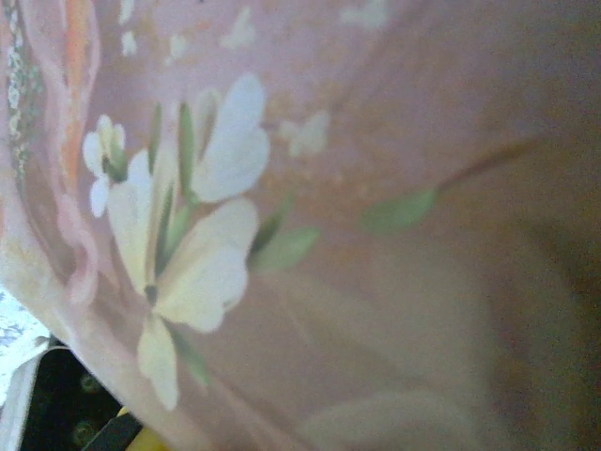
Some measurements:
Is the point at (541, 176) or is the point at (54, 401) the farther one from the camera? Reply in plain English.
In terms of distance to the camera, between the point at (541, 176) and the point at (54, 401) the larger belongs to the point at (54, 401).
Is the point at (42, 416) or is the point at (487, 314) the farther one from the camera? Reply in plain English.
In terms of distance to the camera, between the point at (42, 416) and the point at (487, 314) the larger belongs to the point at (42, 416).
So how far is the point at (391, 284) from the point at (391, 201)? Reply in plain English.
From the point at (391, 284) to the point at (391, 201) it is 1.2 cm.
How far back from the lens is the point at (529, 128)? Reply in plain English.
The distance between the lens and the point at (529, 128) is 4.8 cm.
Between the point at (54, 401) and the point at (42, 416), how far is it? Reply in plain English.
distance from the point at (42, 416) to the point at (54, 401) is roughly 0.5 cm
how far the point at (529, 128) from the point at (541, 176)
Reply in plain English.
From the point at (529, 128) to the point at (541, 176) it is 0.7 cm.
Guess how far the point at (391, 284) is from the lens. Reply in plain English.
From the lens, the point at (391, 284) is about 5.4 cm away.
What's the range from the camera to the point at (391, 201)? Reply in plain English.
From the viewpoint of this photo, the point at (391, 201) is 5.5 cm away.
